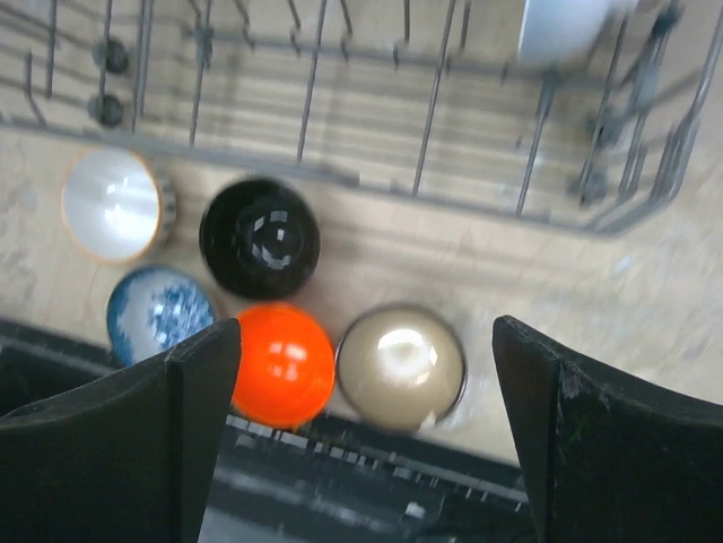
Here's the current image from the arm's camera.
Point (x=407, y=149) lies at roughly sixteen inches from the camera.
Point (x=604, y=432) lies at a distance from point (x=514, y=253) of about thirteen inches.
Looking through the camera, point (x=593, y=94) is about fifteen inches away.
Point (x=514, y=253) has a depth from the camera of sixteen inches.
